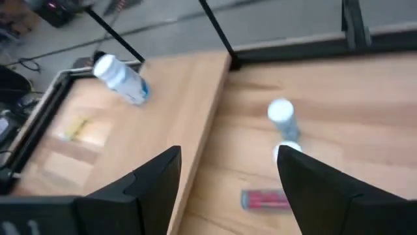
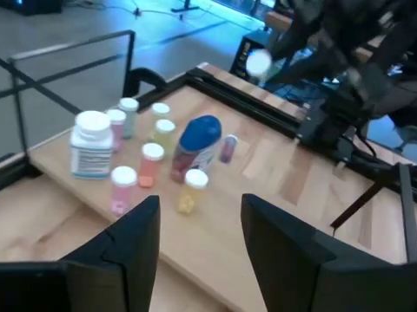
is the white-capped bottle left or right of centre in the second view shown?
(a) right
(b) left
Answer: (b)
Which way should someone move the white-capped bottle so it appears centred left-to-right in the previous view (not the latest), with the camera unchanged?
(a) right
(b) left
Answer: (b)
